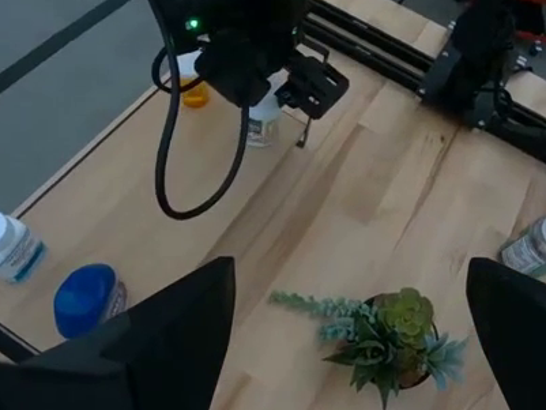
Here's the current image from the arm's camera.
Not the pixel distance, the real one: how far is the spot at x=52, y=184 from the spot at x=270, y=138? Roughly is fine. Use a full sentence. Answer: The estimated distance from the spot at x=270, y=138 to the spot at x=52, y=184 is 27cm.
Given the spot at x=34, y=179 and the spot at x=256, y=256, return the one closer to the camera. Use a full sentence. Answer: For the spot at x=34, y=179 versus the spot at x=256, y=256, closer to the camera is the spot at x=256, y=256.
between the spot at x=481, y=170 and the spot at x=52, y=184 which is further from camera
Use a full sentence. Answer: Of the spot at x=481, y=170 and the spot at x=52, y=184, the camera is farther from the spot at x=481, y=170.
I want to know how far the spot at x=132, y=239 is from the spot at x=467, y=42. Roughly is fine. Use a full sentence. Answer: The 3D distance between the spot at x=132, y=239 and the spot at x=467, y=42 comes to 51cm.
